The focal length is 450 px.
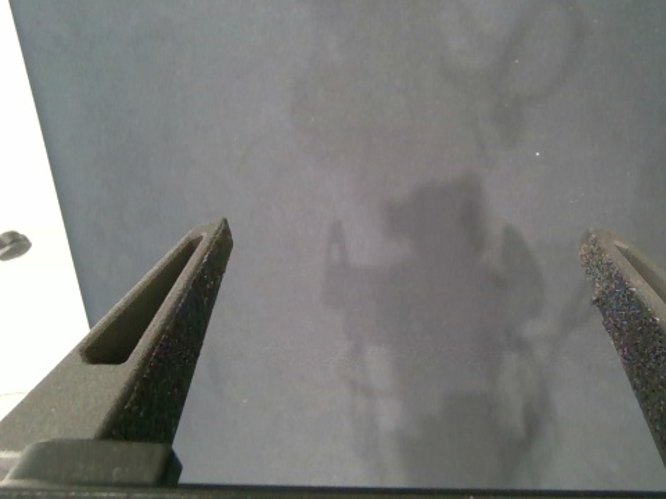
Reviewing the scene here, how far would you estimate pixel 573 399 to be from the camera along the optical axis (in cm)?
27.0

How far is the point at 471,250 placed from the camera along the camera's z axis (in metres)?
0.271

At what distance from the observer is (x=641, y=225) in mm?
247

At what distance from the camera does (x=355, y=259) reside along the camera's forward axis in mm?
288

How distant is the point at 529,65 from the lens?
0.248m

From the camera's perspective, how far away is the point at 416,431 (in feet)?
0.972

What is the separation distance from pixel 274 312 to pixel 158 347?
0.223 meters

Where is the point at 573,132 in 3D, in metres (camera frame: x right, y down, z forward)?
(0.139, -0.068, 0.248)

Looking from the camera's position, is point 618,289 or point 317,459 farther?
point 317,459

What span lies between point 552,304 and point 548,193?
68 mm

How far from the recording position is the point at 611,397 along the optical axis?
0.869 feet

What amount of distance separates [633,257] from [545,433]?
0.219 metres

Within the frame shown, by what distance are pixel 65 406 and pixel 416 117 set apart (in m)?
0.238

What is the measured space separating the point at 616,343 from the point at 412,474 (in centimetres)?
24.0

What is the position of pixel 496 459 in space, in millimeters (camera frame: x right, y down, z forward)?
(107, 138, 287)

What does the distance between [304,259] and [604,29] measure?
22.0 centimetres

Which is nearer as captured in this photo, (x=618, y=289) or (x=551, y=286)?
(x=618, y=289)

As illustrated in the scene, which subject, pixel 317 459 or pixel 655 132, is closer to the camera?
pixel 655 132

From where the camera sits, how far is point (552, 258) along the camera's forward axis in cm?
26.1

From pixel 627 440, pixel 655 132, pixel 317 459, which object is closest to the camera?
pixel 655 132

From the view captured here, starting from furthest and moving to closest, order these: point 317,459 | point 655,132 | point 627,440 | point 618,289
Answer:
1. point 317,459
2. point 627,440
3. point 655,132
4. point 618,289

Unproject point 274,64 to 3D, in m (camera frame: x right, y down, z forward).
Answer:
(-0.036, -0.114, 0.280)

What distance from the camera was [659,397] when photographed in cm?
8.4
